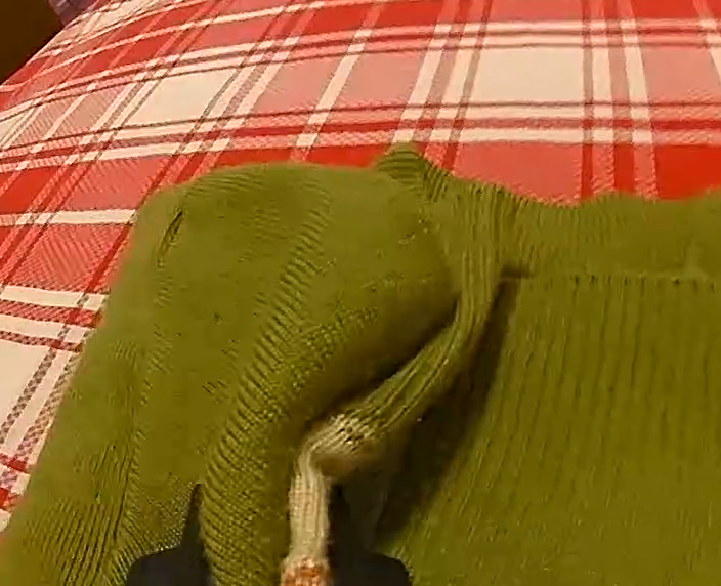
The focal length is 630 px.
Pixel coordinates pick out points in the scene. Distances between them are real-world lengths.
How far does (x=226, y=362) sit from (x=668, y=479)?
0.091m

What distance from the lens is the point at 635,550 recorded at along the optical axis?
4.19 inches

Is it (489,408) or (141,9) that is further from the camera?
(141,9)

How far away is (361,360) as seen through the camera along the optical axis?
11.5 cm

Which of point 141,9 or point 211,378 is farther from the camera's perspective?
point 141,9

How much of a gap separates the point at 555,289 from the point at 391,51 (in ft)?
0.511

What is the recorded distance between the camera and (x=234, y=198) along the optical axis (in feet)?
0.467

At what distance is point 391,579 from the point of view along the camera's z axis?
89mm

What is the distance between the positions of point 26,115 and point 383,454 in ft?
1.090

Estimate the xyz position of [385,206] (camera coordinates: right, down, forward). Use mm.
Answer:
(6, -19, 135)

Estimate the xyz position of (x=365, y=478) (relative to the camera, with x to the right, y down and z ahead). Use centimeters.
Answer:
(0.1, 3.4, 11.3)

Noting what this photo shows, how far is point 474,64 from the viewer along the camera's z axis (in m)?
0.236

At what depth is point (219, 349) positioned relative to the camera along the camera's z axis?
117mm

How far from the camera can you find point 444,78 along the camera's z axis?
0.768 ft

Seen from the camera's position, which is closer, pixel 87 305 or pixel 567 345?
pixel 567 345

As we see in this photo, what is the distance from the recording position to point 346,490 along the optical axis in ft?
0.359

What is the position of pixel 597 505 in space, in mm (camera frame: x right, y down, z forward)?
(48, 41, 115)

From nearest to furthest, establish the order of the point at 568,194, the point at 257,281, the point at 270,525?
the point at 270,525 → the point at 257,281 → the point at 568,194

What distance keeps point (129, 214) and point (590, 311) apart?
0.551 ft

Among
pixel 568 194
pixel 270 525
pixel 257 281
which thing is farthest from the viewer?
pixel 568 194

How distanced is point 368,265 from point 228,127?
0.152 metres

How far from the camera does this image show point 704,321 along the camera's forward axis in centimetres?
13.0
